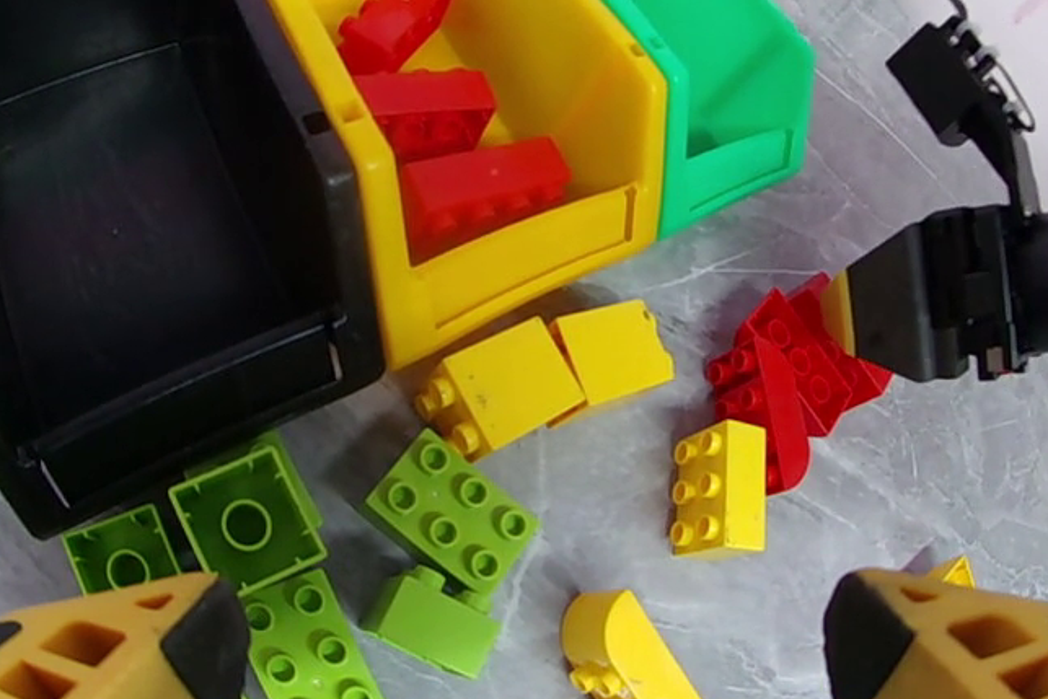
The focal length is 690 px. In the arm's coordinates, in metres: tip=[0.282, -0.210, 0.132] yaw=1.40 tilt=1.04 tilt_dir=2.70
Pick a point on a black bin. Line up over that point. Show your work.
Black bin: pixel (307, 180)
Going straight down, the gripper lands at: (398, 614)
Offset right in the picture ≈ -0.042 m
Offset up in the picture ≈ 0.104 m
Picture right, in the arm's axes = (cos(yaw), sin(yaw)) = (cos(1.40), sin(1.40)) = (0.170, 0.985)
Picture up, in the arm's axes = (-sin(yaw), cos(yaw)) = (-0.985, 0.170)
Move = offset right × picture right + offset up × picture up = -0.042 × (0.170, 0.985) + 0.104 × (-0.985, 0.170) = (-0.110, -0.024) m
Target = tip + move = (0.282, -0.210) + (-0.110, -0.024) = (0.172, -0.234) m
Distance to move = √((-0.110)² + (-0.024)²) = 0.113 m
Lined up to begin with (within 0.02 m)? 0.113 ≥ 0.02, so no
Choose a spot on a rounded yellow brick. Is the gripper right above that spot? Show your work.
Rounded yellow brick: pixel (638, 665)
Going straight down, the gripper lands at: (398, 614)
Offset right in the picture ≈ 0.075 m
Offset up in the picture ≈ -0.017 m
Picture right, in the arm's axes = (cos(yaw), sin(yaw)) = (cos(1.40), sin(1.40)) = (0.170, 0.985)
Picture up, in the arm's axes = (-sin(yaw), cos(yaw)) = (-0.985, 0.170)
Move = offset right × picture right + offset up × picture up = 0.075 × (0.170, 0.985) + (-0.017) × (-0.985, 0.170) = (0.029, 0.071) m
Target = tip + move = (0.282, -0.210) + (0.029, 0.071) = (0.311, -0.139) m
Distance to move = √(0.029² + 0.071²) = 0.077 m
Lined up (within 0.02 m)? 0.077 ≥ 0.02, so no
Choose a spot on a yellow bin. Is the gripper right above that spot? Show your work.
Yellow bin: pixel (559, 17)
Going straight down, the gripper lands at: (398, 614)
Offset right in the picture ≈ 0.034 m
Offset up in the picture ≈ 0.208 m
Picture right, in the arm's axes = (cos(yaw), sin(yaw)) = (cos(1.40), sin(1.40)) = (0.170, 0.985)
Picture up, in the arm's axes = (-sin(yaw), cos(yaw)) = (-0.985, 0.170)
Move = offset right × picture right + offset up × picture up = 0.034 × (0.170, 0.985) + 0.208 × (-0.985, 0.170) = (-0.199, 0.069) m
Target = tip + move = (0.282, -0.210) + (-0.199, 0.069) = (0.083, -0.141) m
Distance to move = √((-0.199)² + 0.069²) = 0.211 m
Lined up (within 0.02 m)? 0.211 ≥ 0.02, so no
